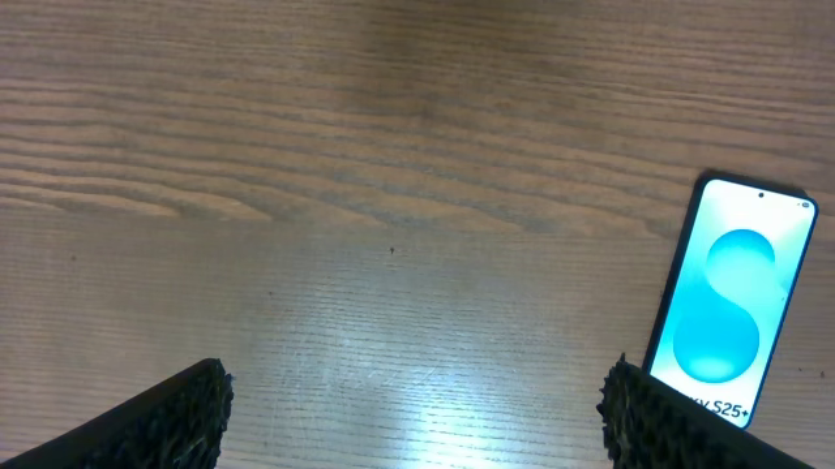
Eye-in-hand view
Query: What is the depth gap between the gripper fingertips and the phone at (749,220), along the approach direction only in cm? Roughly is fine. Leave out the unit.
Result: 17
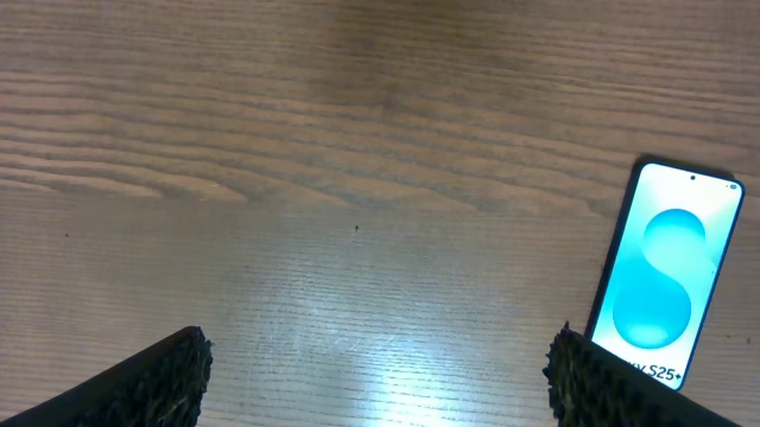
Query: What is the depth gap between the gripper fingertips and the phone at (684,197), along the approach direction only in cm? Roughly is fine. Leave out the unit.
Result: 17
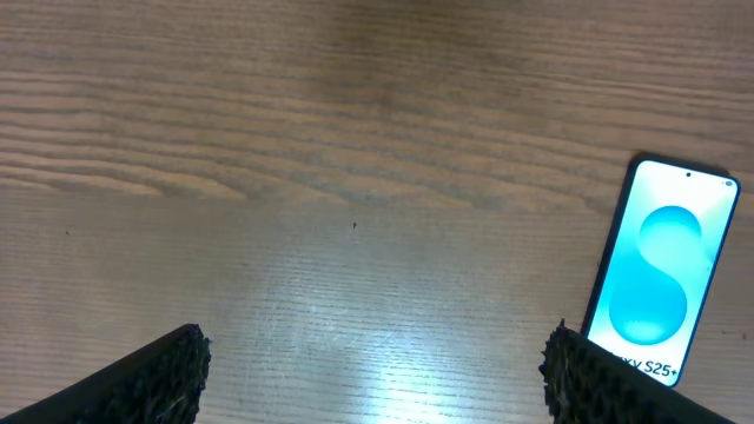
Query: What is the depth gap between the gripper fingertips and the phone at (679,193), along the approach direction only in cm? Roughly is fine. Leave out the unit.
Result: 17
